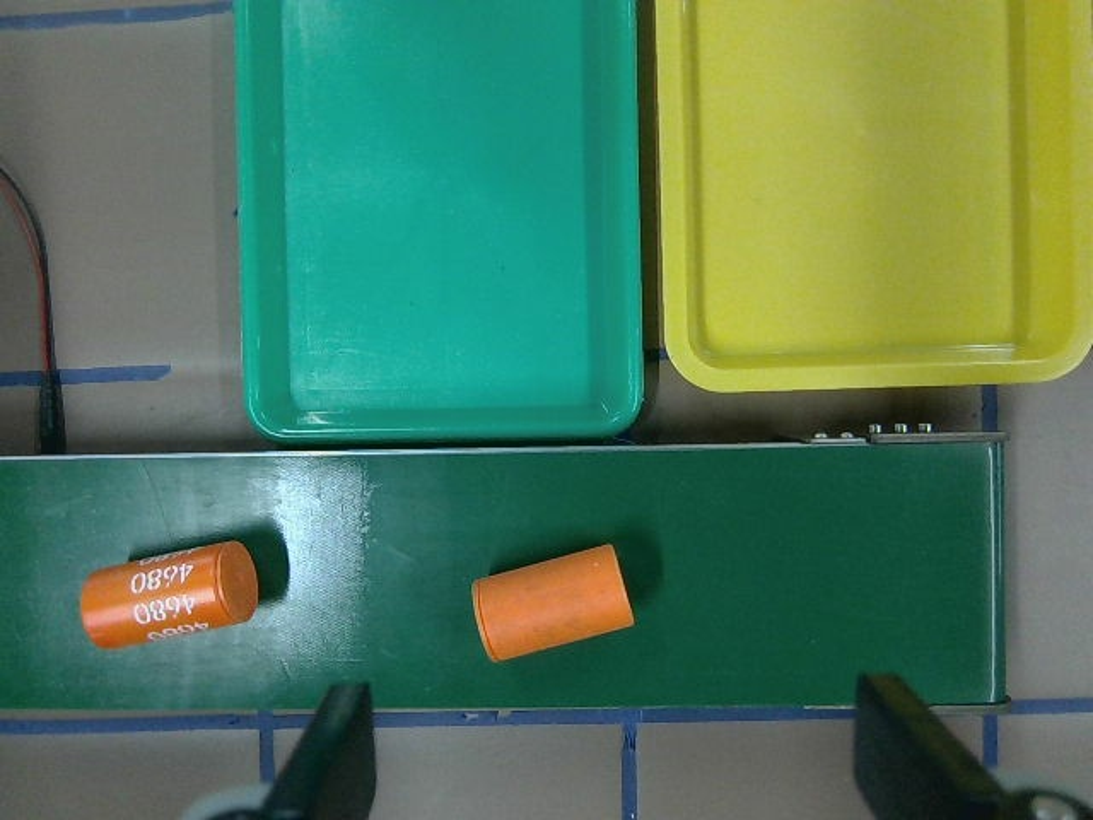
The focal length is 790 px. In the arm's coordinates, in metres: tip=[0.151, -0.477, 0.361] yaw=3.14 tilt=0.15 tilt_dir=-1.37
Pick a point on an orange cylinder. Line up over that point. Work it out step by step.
Orange cylinder: pixel (202, 588)
Spot straight below the gripper: (589, 528)
Gap right in the image ≈ -0.214 m
Gap up in the image ≈ -0.025 m
Image right, in the arm's axes = (cos(yaw), sin(yaw)) = (cos(3.14), sin(3.14)) = (-1.000, 0.002)
Image up, in the arm's axes = (-sin(yaw), cos(yaw)) = (-0.002, -1.000)
Move = gap right × image right + gap up × image up = -0.214 × (-1.000, 0.002) + (-0.025) × (-0.002, -1.000) = (0.214, 0.025) m
Goal = tip + move = (0.151, -0.477) + (0.214, 0.025) = (0.365, -0.452) m
Distance to move = √(0.214² + 0.025²) = 0.215 m
Lined up before the move (within 0.02 m)? 0.215 ≥ 0.02, so no
